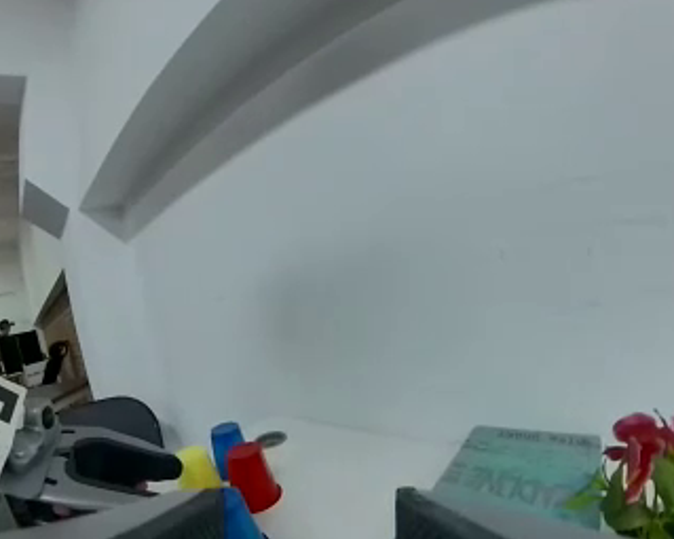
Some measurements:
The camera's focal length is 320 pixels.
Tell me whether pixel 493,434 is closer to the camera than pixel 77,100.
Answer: yes
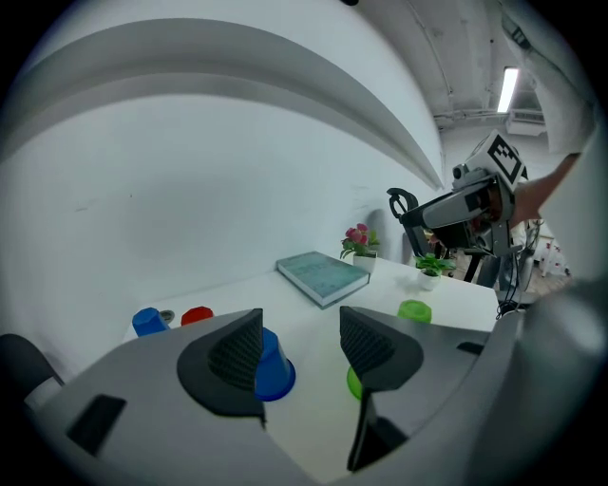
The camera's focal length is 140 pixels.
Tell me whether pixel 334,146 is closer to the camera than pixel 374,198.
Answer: yes
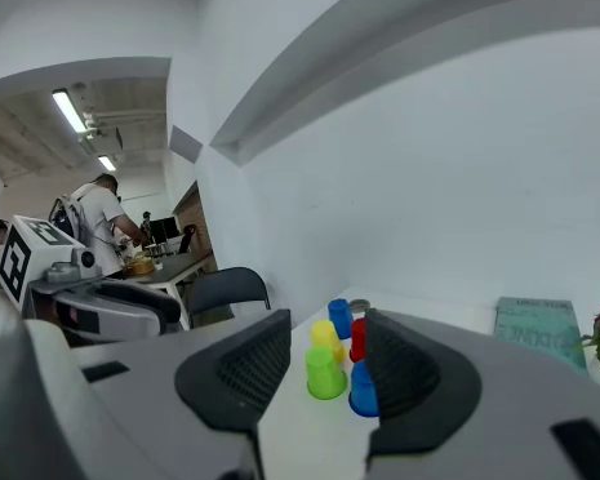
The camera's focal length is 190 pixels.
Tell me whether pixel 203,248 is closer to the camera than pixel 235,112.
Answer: no
